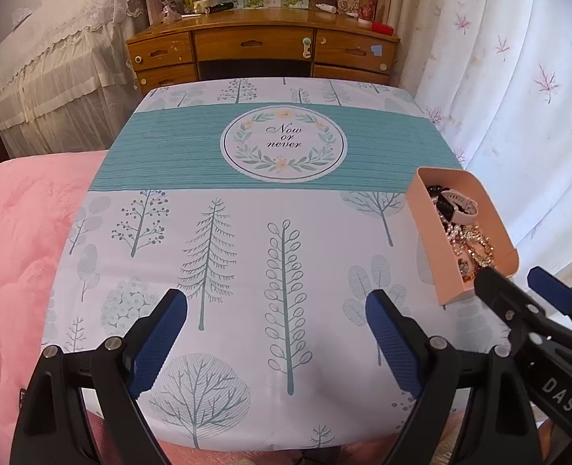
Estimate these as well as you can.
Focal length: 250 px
I'm wondering how far the point at 204,46 is from the point at 136,258.
a. 53 cm b. 98 cm c. 28 cm
b.
What's the z-distance of the point at 288,237 from the camera?
a. 29 cm b. 43 cm
a.
The point at 316,18: how much farther than the point at 301,203?
a. 47 cm b. 243 cm c. 81 cm d. 141 cm
a.
Distance of the point at 227,365 from the lens?
a. 21 cm b. 10 cm
a.
The point at 204,46 and the point at 136,258: which of them is farther from the lens?
a. the point at 204,46 b. the point at 136,258
a.
Determine the distance from the point at 301,203 to the point at 266,64.
a. 19 cm b. 87 cm c. 41 cm
b.
